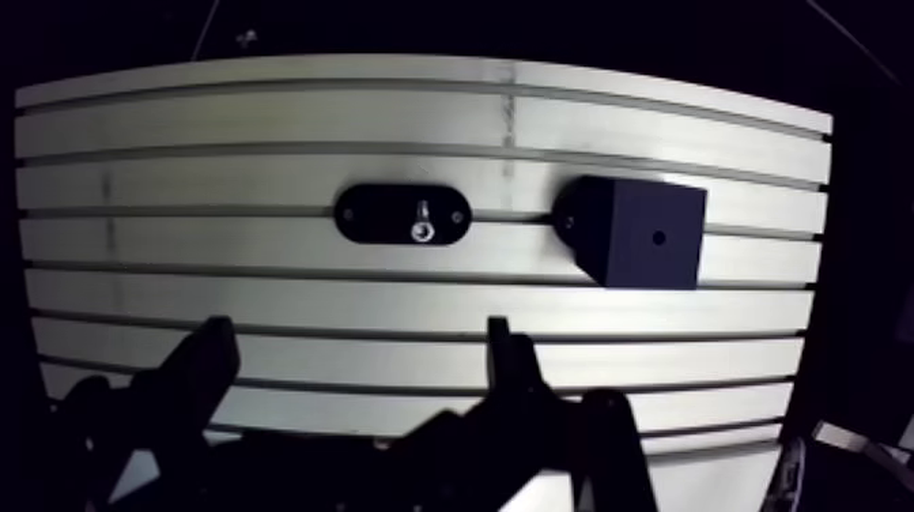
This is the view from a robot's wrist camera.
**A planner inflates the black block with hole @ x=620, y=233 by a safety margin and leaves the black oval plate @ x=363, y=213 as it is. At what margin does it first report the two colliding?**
64 mm

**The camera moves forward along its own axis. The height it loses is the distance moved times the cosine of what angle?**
12°

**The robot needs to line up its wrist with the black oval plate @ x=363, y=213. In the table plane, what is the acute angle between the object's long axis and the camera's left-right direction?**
3°

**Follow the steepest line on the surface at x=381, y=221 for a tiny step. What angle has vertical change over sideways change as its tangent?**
15°

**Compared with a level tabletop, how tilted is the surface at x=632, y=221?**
1°

